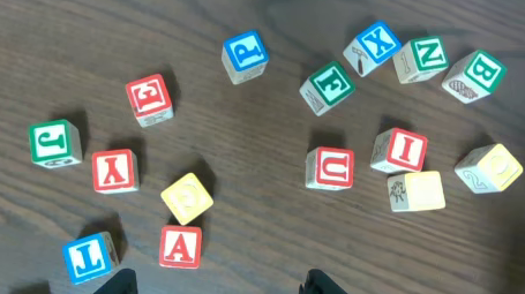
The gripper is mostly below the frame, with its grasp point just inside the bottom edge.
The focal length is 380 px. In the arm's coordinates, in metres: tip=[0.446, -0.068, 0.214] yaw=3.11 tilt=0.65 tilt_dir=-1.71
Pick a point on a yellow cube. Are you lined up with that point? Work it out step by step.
Yellow cube: pixel (187, 198)
Where the gripper would land if lowered vertically: (195, 250)
Gap right in the picture ~ -0.007 m
Gap up in the picture ~ 0.038 m
Picture right, in the arm's axes = (cos(yaw), sin(yaw)) = (cos(3.11), sin(3.11)) = (-1.000, 0.032)
Picture up, in the arm's axes = (-sin(yaw), cos(yaw)) = (-0.032, -1.000)
Move = gap right * picture right + gap up * picture up = -0.007 * (-1.000, 0.032) + 0.038 * (-0.032, -1.000) = (0.006, -0.038) m
Target = tip + move = (0.446, -0.068) + (0.006, -0.038) = (0.452, -0.106) m
Distance to move = sqrt(0.006**2 + (-0.038)**2) = 0.038 m
Lined up (within 0.02 m)? 0.038 >= 0.02, so no
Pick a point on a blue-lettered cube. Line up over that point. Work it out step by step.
Blue-lettered cube: pixel (374, 46)
Where the gripper would land if lowered vertically: (195, 250)
Gap right in the picture ~ 0.147 m
Gap up in the picture ~ 0.167 m
Picture right, in the arm's axes = (cos(yaw), sin(yaw)) = (cos(3.11), sin(3.11)) = (-1.000, 0.032)
Picture up, in the arm's axes = (-sin(yaw), cos(yaw)) = (-0.032, -1.000)
Move = gap right * picture right + gap up * picture up = 0.147 * (-1.000, 0.032) + 0.167 * (-0.032, -1.000) = (-0.152, -0.162) m
Target = tip + move = (0.446, -0.068) + (-0.152, -0.162) = (0.294, -0.230) m
Distance to move = sqrt((-0.152)**2 + (-0.162)**2) = 0.222 m
Lined up already (within 0.02 m)? 0.222 >= 0.02, so no
